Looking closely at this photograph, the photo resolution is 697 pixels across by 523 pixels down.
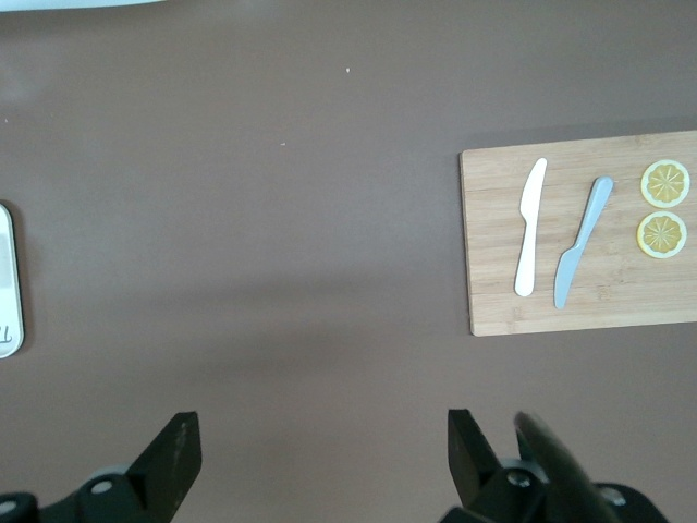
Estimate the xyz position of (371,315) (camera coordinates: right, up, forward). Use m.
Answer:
(0.028, -0.069, 0.560)

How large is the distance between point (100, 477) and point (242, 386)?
19.30 inches

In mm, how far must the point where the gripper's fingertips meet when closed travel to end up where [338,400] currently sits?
424

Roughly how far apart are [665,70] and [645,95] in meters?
0.04

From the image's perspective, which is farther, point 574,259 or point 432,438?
point 432,438

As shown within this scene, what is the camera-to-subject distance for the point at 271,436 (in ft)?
1.89

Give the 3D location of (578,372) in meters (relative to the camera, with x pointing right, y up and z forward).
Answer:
(0.300, -0.143, 0.550)

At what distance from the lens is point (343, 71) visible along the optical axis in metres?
0.54

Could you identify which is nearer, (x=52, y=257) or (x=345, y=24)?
(x=345, y=24)

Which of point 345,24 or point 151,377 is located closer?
point 345,24

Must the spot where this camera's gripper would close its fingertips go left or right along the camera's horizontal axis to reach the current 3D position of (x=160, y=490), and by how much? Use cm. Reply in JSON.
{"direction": "left", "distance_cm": 4.3}

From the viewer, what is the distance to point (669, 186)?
0.52 meters

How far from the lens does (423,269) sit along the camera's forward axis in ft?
1.82

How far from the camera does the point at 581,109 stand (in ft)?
1.74

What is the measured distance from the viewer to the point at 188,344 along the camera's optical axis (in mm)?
575

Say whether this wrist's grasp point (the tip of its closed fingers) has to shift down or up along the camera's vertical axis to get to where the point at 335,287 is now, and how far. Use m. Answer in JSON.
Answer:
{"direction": "up", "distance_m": 0.028}

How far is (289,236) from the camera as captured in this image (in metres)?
0.56

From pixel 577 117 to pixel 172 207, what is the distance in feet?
1.78

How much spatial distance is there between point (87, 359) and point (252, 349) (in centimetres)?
23.5

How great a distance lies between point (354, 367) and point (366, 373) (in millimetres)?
18

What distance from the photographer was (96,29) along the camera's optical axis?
55.8 cm

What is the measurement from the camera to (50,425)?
59.2 centimetres

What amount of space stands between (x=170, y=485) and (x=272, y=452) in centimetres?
49.7

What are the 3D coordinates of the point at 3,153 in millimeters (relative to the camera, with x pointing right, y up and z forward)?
(-477, 151, 574)

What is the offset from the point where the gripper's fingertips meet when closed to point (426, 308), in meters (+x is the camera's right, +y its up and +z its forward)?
(0.110, 0.000, 0.392)
